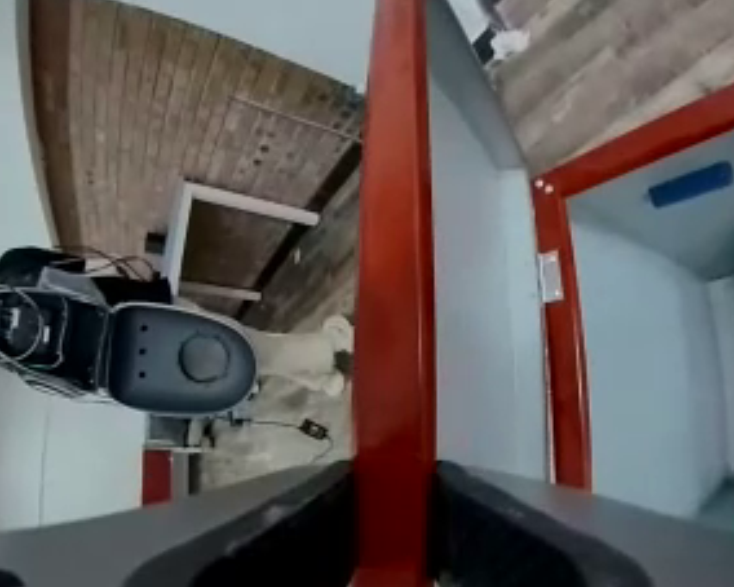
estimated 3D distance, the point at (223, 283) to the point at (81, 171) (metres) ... 1.2
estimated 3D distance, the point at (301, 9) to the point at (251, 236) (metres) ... 1.5
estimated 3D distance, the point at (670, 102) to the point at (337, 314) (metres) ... 1.4
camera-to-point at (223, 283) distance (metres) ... 2.7
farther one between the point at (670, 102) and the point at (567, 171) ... point at (670, 102)
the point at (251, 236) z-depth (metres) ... 2.2
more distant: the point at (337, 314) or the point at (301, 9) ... point at (337, 314)
